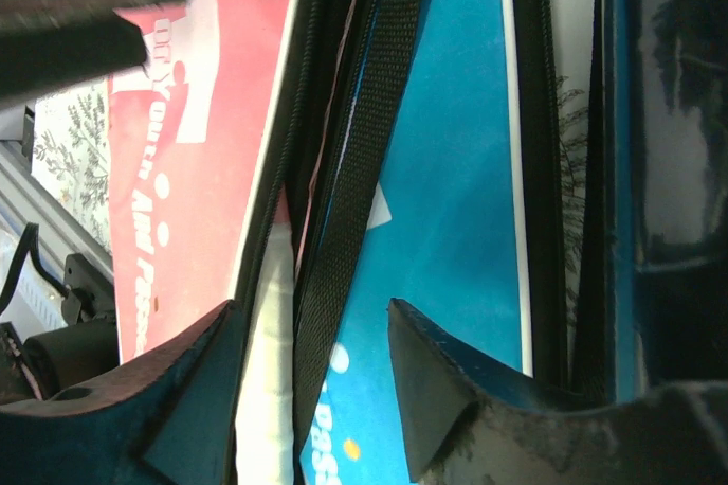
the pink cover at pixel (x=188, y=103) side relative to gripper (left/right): left
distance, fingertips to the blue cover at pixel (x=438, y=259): 4.6 cm
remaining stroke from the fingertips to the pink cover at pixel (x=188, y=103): 10.3 cm
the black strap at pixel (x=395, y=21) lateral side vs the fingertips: right
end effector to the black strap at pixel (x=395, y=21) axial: 7.4 cm
